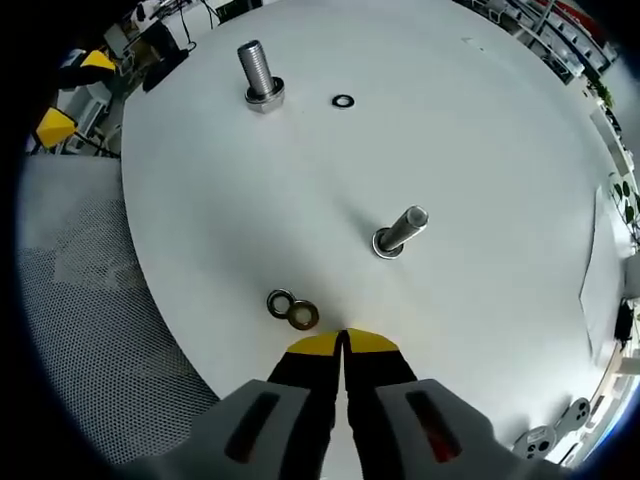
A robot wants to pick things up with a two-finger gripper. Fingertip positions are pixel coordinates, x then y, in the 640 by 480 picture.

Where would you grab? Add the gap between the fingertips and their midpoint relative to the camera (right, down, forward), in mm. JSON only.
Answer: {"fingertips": [[353, 211], [436, 257]], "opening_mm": 49, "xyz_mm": [30, -2, 101]}

